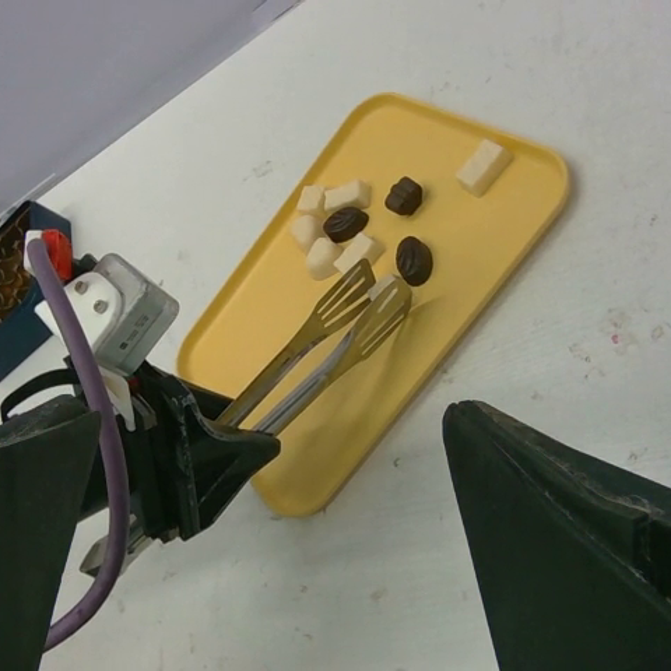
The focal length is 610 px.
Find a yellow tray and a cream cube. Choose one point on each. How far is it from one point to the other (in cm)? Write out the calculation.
Yellow tray: at (400, 139), depth ≈ 48.9 cm
Cream cube: at (491, 157), depth ≈ 41.0 cm
Offset in the image plane ≈ 5.9 cm
Depth offset = 48.9 - 41.0 = 7.9 cm
Straight-line distance = √(offset in the image plane² + depth offset²) = √(5.9² + 7.9²) = 9.9 cm
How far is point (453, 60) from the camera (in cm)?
48.8
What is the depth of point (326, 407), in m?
0.442
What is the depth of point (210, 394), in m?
0.395
